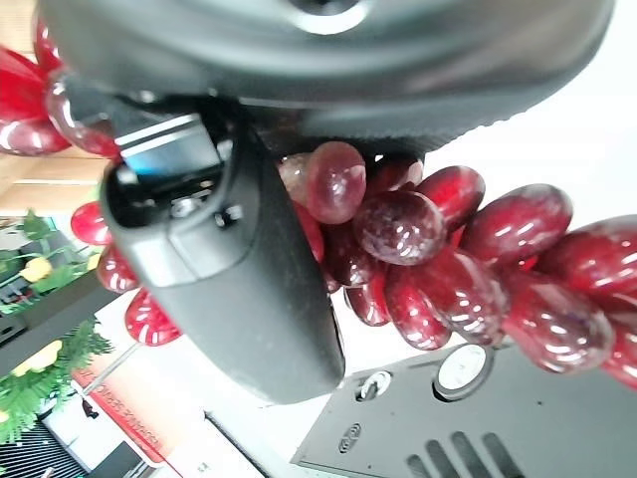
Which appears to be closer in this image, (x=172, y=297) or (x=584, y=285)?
(x=172, y=297)

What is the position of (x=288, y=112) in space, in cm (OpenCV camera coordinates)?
(-0.6, -2.7, 6.0)

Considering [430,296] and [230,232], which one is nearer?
[230,232]

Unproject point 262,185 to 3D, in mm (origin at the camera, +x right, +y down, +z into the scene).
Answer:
(-11, -12, 60)

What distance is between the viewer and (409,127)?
0.214 feet

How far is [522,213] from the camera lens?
95mm

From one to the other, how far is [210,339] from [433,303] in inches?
2.48

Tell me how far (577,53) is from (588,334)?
0.230ft

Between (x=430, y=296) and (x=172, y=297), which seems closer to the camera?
(x=172, y=297)

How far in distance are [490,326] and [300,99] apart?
7.9cm

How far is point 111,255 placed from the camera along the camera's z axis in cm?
10.2

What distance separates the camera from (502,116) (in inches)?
2.43

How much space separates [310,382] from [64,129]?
10.5 centimetres

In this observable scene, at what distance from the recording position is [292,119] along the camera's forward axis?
64 mm

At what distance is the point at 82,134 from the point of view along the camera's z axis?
8.8 cm

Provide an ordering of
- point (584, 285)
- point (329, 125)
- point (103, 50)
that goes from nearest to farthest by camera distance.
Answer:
point (103, 50) → point (329, 125) → point (584, 285)

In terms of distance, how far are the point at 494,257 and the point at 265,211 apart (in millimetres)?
78

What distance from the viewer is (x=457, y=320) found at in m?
0.086

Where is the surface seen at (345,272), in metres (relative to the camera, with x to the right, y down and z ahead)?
(0.009, 0.008, 0.098)

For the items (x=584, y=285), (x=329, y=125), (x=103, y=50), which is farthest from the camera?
(x=584, y=285)

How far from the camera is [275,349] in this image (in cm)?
7.3

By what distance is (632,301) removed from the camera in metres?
0.092

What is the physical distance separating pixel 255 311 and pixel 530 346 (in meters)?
0.081
